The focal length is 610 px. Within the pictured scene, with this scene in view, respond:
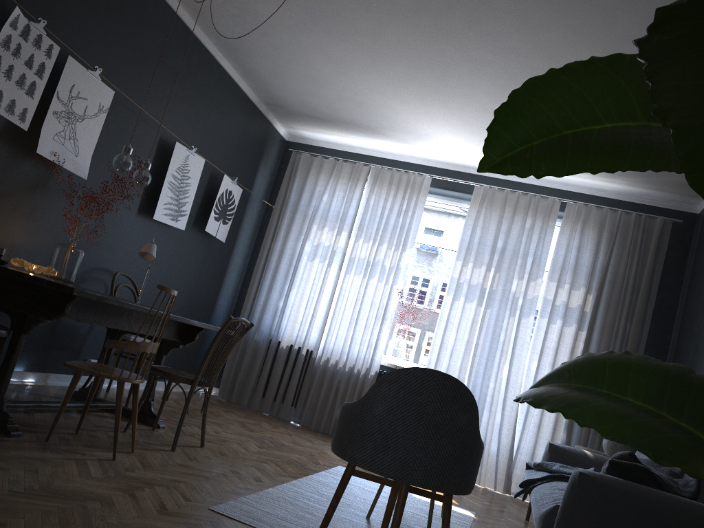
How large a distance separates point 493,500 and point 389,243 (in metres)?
2.59

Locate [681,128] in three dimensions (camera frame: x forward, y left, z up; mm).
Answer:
(362, -196, 86)

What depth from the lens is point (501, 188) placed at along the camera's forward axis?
6.02m

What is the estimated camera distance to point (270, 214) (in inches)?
269

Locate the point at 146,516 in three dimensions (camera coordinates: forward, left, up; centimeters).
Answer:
(224, 76, -89)

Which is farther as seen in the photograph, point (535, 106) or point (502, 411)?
point (502, 411)

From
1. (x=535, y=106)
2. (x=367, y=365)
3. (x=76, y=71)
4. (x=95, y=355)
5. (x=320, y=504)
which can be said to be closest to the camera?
(x=535, y=106)

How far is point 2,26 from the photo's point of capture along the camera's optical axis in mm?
3398

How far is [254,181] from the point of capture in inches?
256

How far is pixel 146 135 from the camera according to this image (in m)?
4.72

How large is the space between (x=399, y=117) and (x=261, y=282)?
7.44ft

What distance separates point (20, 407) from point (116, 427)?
0.71 m

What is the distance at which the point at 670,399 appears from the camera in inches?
19.2

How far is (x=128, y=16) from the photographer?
426 centimetres

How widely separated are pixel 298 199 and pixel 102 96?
2762 millimetres

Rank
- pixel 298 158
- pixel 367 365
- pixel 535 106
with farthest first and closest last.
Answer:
pixel 298 158
pixel 367 365
pixel 535 106

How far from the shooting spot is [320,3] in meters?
4.13

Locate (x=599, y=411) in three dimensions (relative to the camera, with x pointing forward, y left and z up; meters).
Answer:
(0.48, -0.19, -0.11)

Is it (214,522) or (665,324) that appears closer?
(214,522)

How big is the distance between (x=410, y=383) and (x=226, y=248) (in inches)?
166

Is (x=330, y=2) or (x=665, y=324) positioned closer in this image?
(x=330, y=2)

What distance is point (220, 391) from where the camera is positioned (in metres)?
6.34

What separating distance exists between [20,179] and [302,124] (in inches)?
129
